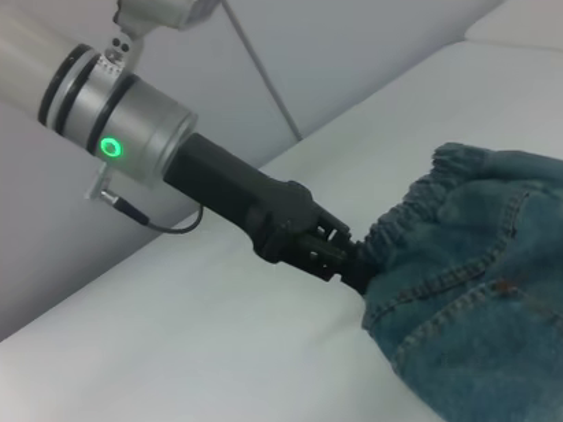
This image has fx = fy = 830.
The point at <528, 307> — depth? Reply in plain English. About 17.6 inches from the camera.
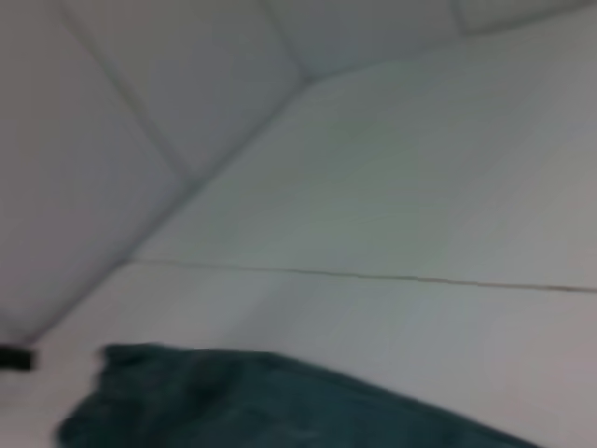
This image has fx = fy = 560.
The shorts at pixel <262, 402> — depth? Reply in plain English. About 17.7 inches from the camera.
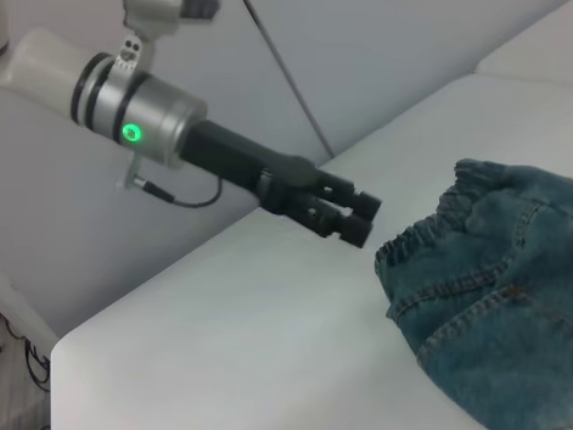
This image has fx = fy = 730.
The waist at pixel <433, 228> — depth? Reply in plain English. About 22.5 inches from the camera.
